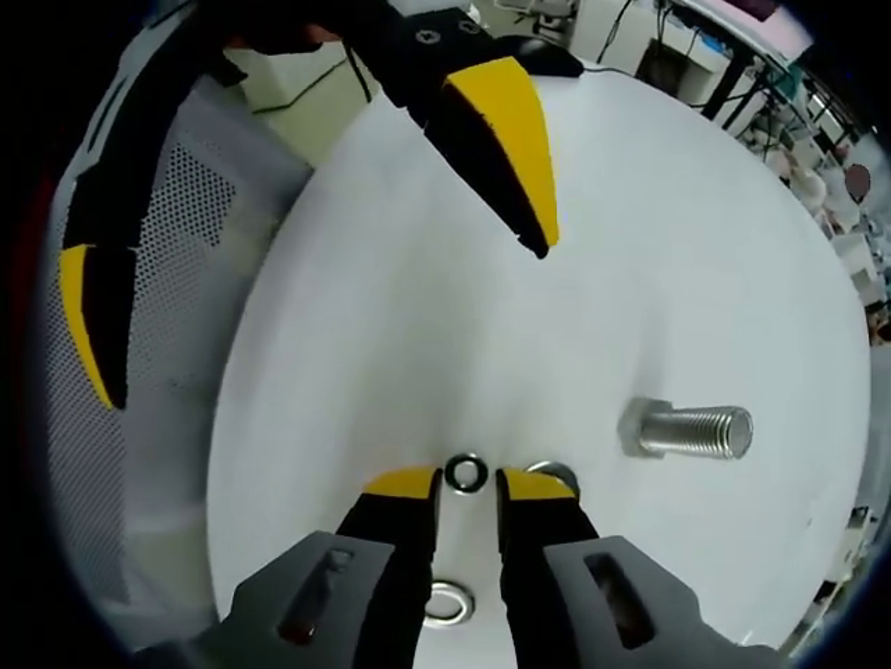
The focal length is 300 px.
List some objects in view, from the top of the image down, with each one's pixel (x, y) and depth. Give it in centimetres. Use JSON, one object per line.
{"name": "silver metal washer", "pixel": [567, 475], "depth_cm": 12.0}
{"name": "silver metal washer", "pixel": [451, 477], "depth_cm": 12.2}

